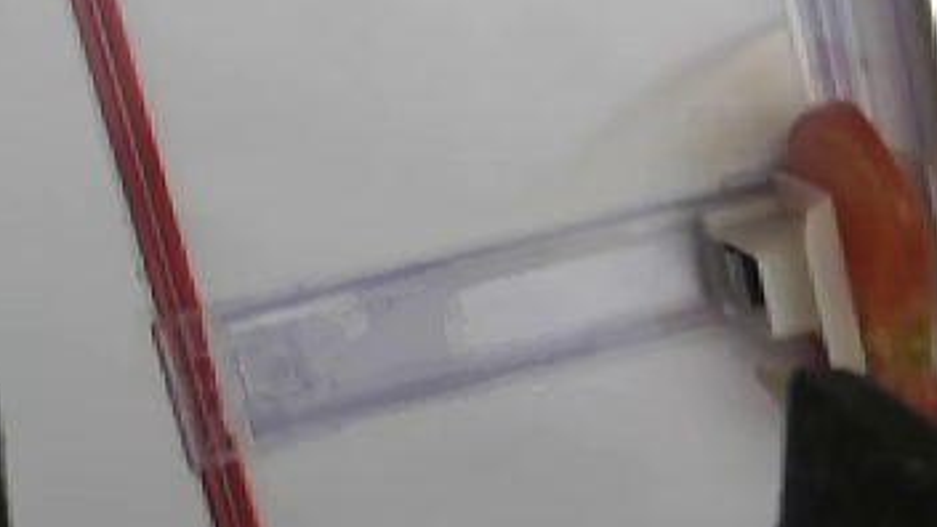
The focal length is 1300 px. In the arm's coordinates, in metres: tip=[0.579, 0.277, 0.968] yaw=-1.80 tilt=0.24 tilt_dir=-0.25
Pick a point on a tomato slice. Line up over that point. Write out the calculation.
Tomato slice: pixel (837, 150)
Spot straight below the gripper: (378, 178)
Gap right in the picture ~ 0.093 m
Gap up in the picture ~ 0.012 m
Picture right, in the arm's axes = (cos(yaw), sin(yaw)) = (cos(-1.80), sin(-1.80)) = (-0.227, -0.974)
Picture up, in the arm's axes = (-sin(yaw), cos(yaw)) = (0.974, -0.227)
Move = gap right * picture right + gap up * picture up = 0.093 * (-0.227, -0.974) + 0.012 * (0.974, -0.227) = (-0.009, -0.093) m
Target = tip + move = (0.579, 0.277) + (-0.009, -0.093) = (0.570, 0.184) m
Distance to move = sqrt((-0.009)**2 + (-0.093)**2) = 0.093 m
Already lined up (within 0.02 m)? 0.093 >= 0.02, so no
